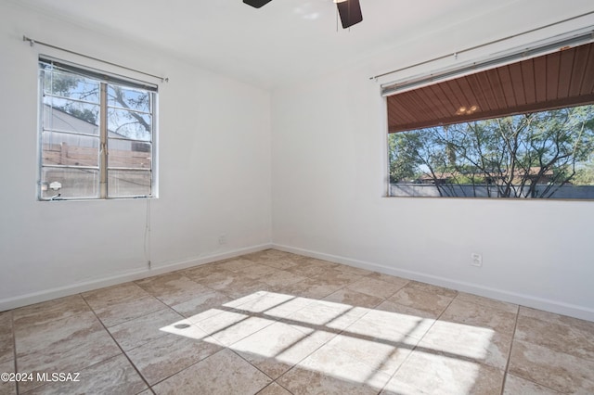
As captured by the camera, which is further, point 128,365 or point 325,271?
point 325,271

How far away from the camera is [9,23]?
223 cm

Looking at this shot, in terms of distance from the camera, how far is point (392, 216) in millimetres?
3033

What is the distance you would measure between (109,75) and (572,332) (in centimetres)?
459

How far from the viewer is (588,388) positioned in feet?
4.41

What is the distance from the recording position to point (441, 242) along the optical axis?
2695 millimetres

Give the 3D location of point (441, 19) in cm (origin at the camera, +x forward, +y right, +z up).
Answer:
(250, 137, 169)

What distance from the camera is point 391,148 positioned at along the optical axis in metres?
3.14

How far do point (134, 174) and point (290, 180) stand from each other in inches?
82.2

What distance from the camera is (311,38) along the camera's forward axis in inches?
110

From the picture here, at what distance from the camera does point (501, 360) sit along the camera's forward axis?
1551 mm

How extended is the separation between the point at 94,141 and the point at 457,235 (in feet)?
12.5

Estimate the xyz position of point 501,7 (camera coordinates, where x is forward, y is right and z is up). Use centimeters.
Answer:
(230, 179, 166)

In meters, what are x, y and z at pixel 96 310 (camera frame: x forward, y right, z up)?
(2.19, -1.67, -0.94)

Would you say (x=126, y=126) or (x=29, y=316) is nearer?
(x=29, y=316)

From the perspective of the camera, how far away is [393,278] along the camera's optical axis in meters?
2.92

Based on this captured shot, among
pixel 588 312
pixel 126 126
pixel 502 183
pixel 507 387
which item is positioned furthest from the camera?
pixel 126 126

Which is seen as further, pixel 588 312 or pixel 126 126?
pixel 126 126

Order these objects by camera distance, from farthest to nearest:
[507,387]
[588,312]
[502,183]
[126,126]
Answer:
[126,126], [502,183], [588,312], [507,387]

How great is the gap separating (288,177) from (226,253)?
1.47 metres

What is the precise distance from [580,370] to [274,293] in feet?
6.90

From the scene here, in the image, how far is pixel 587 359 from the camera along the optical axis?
5.12 feet

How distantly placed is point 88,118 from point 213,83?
1.54m
